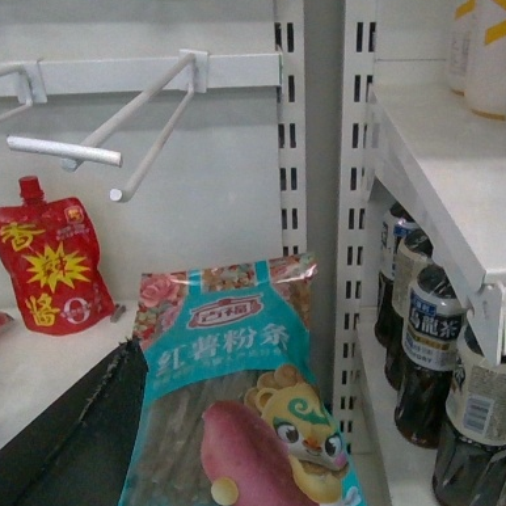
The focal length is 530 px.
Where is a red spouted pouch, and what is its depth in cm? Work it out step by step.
Location: (43, 239)
Opposite edges: (19, 180), (81, 329)
Span in the image = √((81 − 19)² + (329 − 180)²) = 161 px
True span ≈ 17.2 cm
Distance = focal length × true span / span in the image = 530 × 17.2 / 161 = 56.6 cm
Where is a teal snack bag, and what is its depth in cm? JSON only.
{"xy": [239, 464], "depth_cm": 36.4}
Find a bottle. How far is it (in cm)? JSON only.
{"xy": [489, 399], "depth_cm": 35.9}
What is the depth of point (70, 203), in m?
0.52
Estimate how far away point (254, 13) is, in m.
0.48
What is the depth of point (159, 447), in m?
0.40
